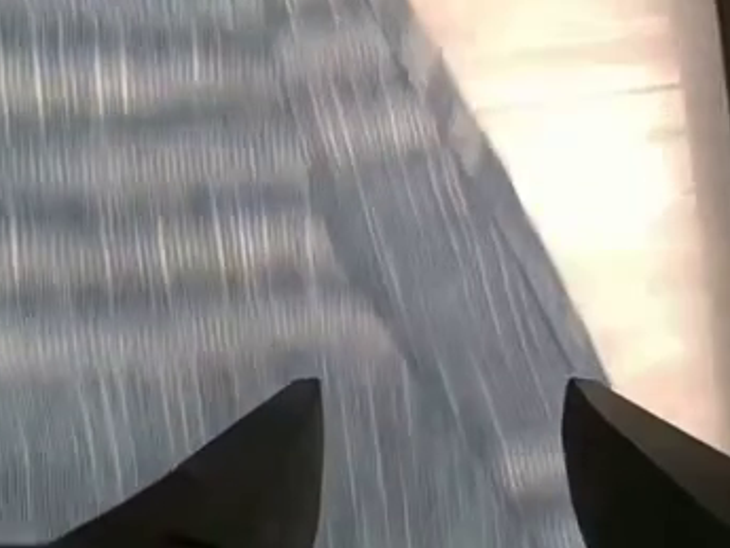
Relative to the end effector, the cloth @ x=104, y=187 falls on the left.
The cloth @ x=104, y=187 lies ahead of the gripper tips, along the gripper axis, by 0.036 meters.
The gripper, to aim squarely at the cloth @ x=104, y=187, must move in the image up.
